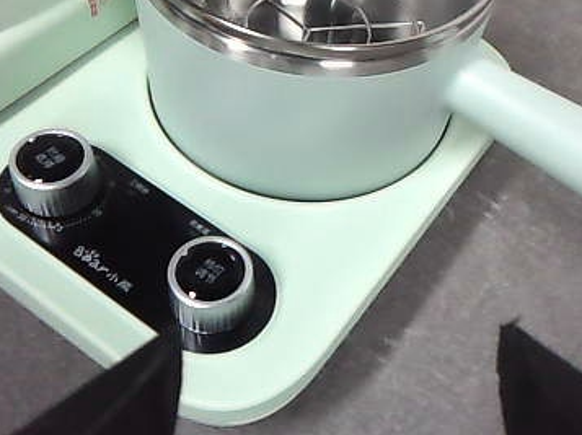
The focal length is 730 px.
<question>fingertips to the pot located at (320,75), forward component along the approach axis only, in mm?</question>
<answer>162</answer>
